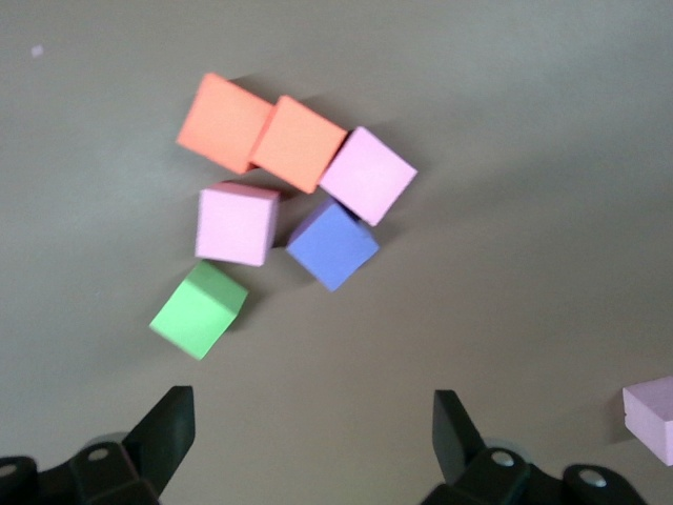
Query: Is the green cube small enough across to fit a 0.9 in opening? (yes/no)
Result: No.
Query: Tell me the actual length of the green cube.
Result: I'd put the green cube at 3.3 in.
